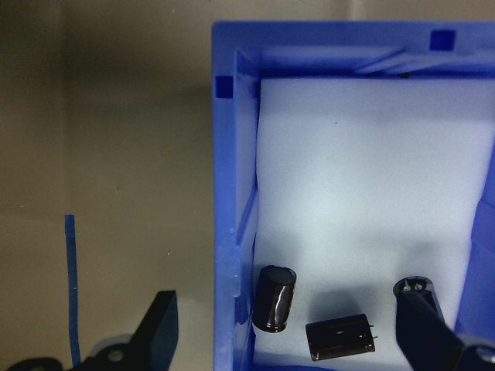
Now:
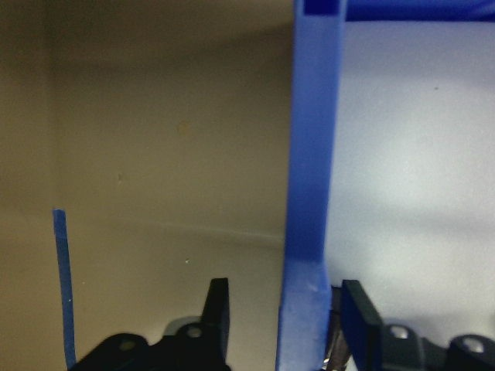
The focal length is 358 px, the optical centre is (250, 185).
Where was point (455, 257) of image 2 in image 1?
[361, 242]
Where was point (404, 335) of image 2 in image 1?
on the gripper
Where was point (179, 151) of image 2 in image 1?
[161, 168]
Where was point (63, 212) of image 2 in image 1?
[73, 216]
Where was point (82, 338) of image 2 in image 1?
[84, 319]
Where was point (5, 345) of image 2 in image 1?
[20, 327]
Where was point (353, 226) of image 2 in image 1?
[287, 220]
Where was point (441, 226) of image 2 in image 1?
[349, 219]
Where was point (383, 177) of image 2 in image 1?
[305, 184]
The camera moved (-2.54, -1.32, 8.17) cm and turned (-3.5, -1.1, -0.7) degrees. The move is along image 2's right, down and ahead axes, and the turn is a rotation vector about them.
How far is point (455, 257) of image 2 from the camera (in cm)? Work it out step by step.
Same point in image 1: (361, 242)
Lens distortion: small
Without the rotation = (361, 242) rotated by (3.5, 1.1, 0.7) degrees = (367, 221)
Shift in x = 367 - 455 = -88 px
Pixels from centre = 367 - 250 = 117 px
Depth = (focal length · move right - pixels from centre · move ahead) / shift = (358 · (-2.54) - 117 · 8.17) / (-88) = (-909.32 - 955.89) / (-88) = -1865.21 / (-88) = 21.2 cm
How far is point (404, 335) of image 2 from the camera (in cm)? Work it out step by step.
Same point in image 1: it moves with the camera, so can't triangulate
Depth ≈ 10.6 cm
